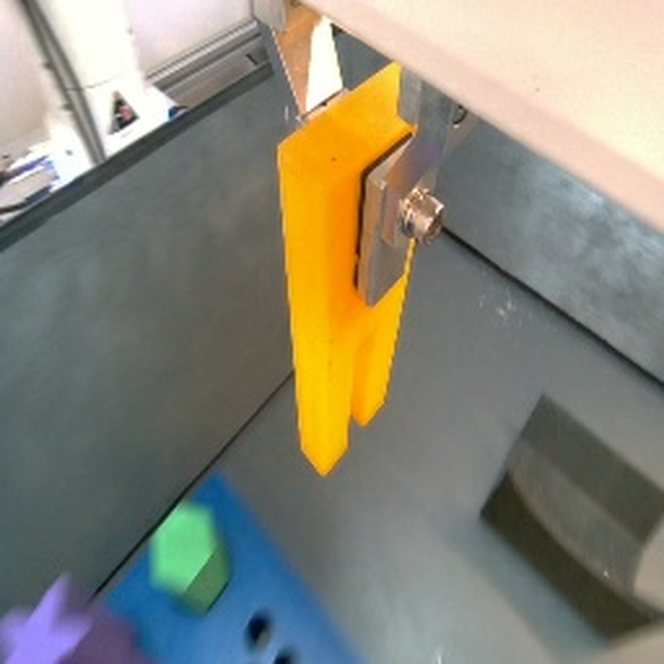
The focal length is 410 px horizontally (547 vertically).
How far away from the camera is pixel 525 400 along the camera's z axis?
1.411ft

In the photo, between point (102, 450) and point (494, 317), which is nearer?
point (102, 450)

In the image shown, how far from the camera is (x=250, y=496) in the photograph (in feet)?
1.252

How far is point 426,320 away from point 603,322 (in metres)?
0.196

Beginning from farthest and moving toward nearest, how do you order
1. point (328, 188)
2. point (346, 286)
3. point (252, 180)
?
1. point (252, 180)
2. point (346, 286)
3. point (328, 188)

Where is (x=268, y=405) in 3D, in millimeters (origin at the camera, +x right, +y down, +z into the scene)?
(-58, 56, 427)

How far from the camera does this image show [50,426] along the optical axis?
1.038 feet

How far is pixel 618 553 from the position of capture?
0.350 m

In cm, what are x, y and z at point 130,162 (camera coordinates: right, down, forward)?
(-17.0, -11.4, 35.5)

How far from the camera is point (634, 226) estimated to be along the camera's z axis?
442 mm

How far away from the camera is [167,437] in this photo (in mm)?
368

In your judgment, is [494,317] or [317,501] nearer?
[317,501]

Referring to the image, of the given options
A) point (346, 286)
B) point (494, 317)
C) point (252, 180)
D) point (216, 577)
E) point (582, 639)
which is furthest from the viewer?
point (494, 317)

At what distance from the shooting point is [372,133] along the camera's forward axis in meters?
0.119

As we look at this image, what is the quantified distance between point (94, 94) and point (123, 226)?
18.4cm

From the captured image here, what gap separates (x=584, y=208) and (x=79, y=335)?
0.531 metres

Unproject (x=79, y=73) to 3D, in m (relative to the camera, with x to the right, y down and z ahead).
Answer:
(-0.261, -0.209, 0.428)

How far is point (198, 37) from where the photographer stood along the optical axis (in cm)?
89.3

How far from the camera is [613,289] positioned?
0.450 m

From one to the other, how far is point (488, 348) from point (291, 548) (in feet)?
0.894

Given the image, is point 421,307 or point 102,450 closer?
point 102,450

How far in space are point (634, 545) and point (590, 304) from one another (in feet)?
0.656

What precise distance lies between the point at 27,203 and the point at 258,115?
336 millimetres
